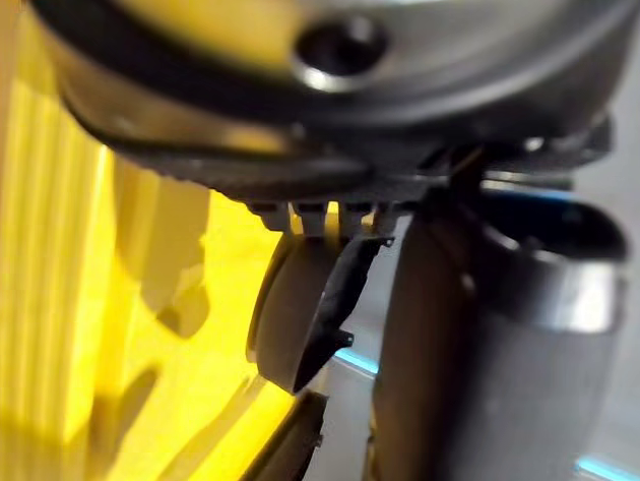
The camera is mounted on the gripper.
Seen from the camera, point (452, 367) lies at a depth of 0.048 m.
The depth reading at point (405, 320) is 0.060 m.
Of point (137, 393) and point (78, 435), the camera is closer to point (78, 435).
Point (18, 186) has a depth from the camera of 0.081 m.
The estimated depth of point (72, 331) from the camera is 0.092 m.
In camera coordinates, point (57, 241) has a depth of 0.085 m.
